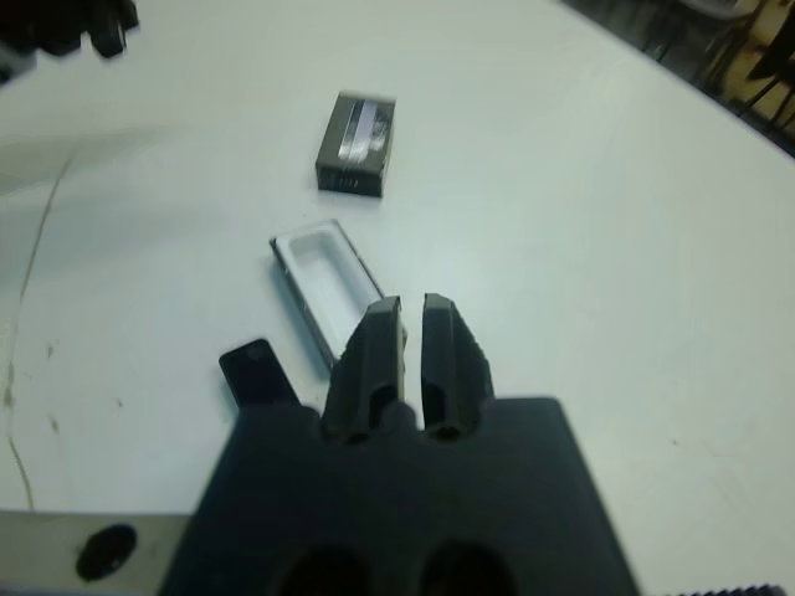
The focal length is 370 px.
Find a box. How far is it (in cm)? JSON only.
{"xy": [352, 162], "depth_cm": 29.2}
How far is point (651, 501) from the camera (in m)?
0.202
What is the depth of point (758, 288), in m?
0.296
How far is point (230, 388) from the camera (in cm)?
19.5
